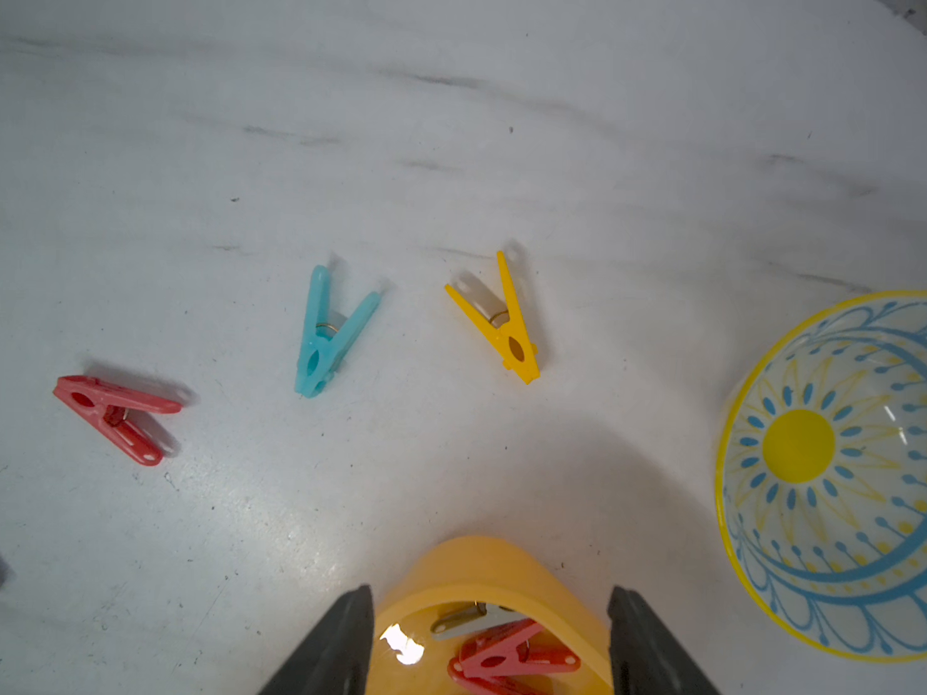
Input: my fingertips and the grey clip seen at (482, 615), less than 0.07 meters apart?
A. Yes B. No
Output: B.
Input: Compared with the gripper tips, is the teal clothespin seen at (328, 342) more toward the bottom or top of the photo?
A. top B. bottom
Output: A.
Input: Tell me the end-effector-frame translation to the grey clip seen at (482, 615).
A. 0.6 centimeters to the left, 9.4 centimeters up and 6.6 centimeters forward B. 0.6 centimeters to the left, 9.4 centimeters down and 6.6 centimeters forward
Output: B.
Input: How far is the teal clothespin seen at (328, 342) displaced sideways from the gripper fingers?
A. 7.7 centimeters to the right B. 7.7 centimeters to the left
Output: B.
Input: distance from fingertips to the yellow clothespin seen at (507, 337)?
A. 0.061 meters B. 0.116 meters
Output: B.
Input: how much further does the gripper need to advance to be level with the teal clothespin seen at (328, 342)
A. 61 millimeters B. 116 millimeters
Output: B.
